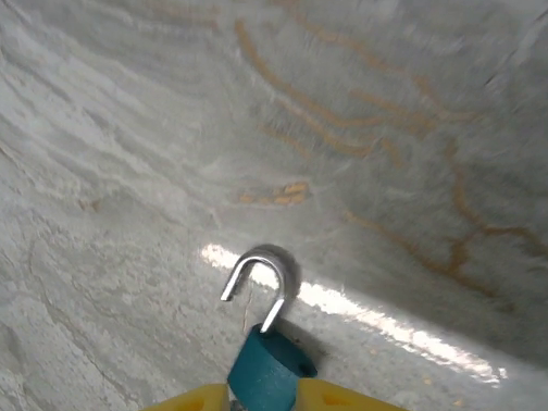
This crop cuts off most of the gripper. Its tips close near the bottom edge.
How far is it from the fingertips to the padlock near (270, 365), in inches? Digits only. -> 1.3
